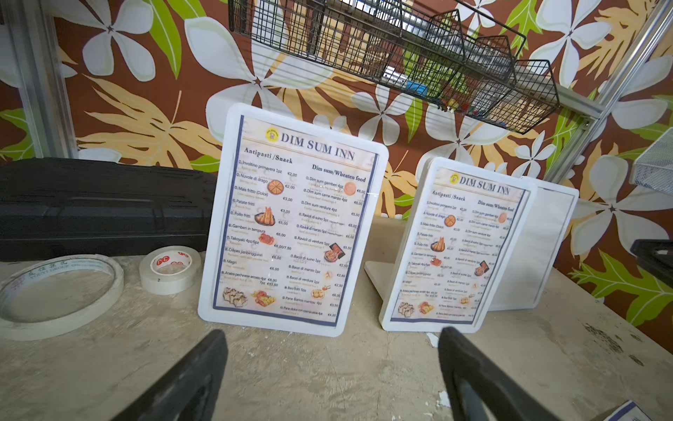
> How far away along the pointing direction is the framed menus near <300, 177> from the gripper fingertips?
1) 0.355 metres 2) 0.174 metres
2
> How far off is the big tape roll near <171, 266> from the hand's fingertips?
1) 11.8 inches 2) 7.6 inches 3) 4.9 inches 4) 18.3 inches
1
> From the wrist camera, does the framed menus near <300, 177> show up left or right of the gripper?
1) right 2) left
2
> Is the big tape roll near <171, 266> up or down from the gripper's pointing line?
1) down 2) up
1
